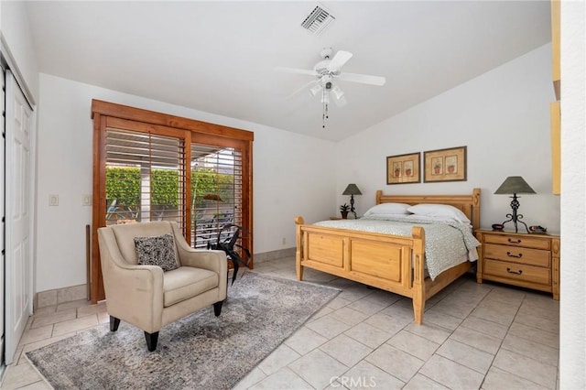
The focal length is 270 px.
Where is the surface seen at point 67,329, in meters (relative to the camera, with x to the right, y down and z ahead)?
(-1.95, 1.16, 2.32)

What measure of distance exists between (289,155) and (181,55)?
2.65 metres

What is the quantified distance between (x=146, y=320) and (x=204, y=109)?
2892 millimetres

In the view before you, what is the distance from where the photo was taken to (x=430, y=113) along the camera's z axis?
14.7 ft

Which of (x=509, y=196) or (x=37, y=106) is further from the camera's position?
(x=509, y=196)

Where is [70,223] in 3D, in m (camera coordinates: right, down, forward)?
(-2.41, 0.31, 2.90)

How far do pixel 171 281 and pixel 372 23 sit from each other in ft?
10.00

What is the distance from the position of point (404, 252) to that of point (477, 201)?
211 centimetres

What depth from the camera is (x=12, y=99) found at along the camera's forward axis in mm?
1848

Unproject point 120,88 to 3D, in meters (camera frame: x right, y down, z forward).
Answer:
(-2.01, -1.24, 3.14)

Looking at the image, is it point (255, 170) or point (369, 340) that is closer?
point (369, 340)

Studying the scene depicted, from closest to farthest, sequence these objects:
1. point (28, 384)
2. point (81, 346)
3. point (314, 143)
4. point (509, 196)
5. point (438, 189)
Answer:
1. point (28, 384)
2. point (81, 346)
3. point (509, 196)
4. point (438, 189)
5. point (314, 143)

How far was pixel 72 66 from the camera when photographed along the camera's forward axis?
272cm

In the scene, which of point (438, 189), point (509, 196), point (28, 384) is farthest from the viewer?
point (438, 189)

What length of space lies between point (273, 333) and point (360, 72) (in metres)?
3.17

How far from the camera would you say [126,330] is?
2.32 meters

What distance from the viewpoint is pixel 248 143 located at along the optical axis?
4324 millimetres

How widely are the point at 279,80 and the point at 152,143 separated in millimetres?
1763

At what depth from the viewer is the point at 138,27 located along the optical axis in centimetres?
242

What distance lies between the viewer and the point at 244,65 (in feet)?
10.2

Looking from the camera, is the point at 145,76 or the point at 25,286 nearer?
the point at 25,286

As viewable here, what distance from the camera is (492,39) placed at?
321cm

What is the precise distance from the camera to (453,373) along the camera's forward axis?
1788 mm
